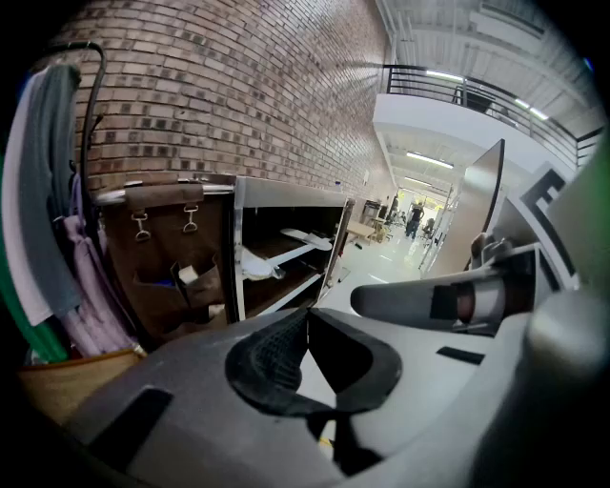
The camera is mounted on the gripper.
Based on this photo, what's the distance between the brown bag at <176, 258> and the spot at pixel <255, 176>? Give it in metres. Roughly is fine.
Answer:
0.78 metres
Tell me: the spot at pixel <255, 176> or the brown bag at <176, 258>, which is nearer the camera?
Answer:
the brown bag at <176, 258>
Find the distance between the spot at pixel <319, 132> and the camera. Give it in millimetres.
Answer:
1182 millimetres
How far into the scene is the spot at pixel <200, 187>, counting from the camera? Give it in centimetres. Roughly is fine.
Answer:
26 centimetres
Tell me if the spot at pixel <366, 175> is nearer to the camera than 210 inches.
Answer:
yes
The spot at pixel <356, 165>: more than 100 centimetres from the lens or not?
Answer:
yes
